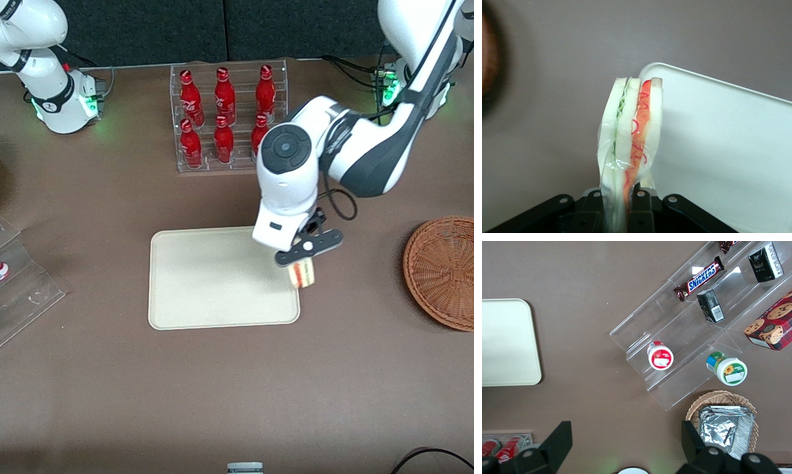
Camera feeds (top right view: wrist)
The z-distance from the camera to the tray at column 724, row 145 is 35.2 cm.
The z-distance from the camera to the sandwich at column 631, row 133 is 13.6 cm.
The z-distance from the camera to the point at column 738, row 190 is 36.1 cm.
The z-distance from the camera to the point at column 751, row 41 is 32.5 cm.
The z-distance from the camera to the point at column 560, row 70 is 36.7 cm.
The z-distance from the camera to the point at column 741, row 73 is 33.3 cm.
